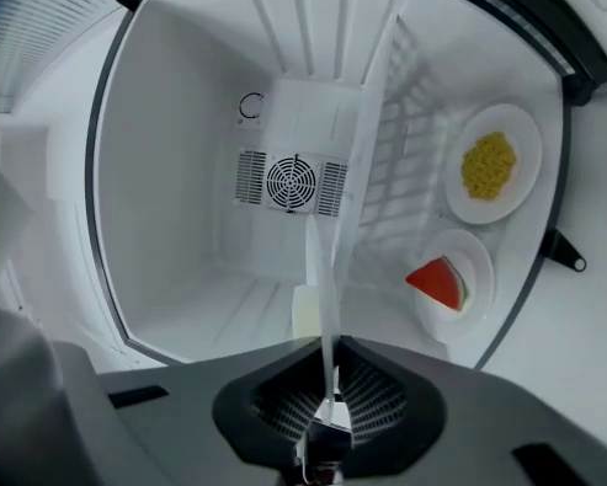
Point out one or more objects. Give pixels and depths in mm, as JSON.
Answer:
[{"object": "round fan vent", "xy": [291, 182], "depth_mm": 296}, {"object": "red wedge", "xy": [450, 286], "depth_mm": 171}]

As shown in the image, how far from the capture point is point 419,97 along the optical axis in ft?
0.67

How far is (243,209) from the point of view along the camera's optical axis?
1.087 ft

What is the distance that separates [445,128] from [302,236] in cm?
32.2

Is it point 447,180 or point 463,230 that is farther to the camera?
point 447,180

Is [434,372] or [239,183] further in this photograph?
[239,183]

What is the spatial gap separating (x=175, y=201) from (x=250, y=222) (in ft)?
0.44

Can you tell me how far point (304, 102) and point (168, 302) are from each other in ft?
1.15

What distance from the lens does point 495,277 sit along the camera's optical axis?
0.13 metres

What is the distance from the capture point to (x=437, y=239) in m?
0.23

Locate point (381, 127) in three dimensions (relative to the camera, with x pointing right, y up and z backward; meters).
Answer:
(0.121, 0.193, -0.260)

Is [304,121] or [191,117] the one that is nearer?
[191,117]

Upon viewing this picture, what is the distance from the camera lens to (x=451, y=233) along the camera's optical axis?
20.2 centimetres

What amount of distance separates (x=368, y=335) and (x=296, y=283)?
0.16m

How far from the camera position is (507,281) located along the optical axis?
11.5cm

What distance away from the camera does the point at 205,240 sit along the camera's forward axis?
0.32m

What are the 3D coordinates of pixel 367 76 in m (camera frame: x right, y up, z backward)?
(0.077, 0.229, -0.194)

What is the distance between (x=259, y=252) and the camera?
350mm
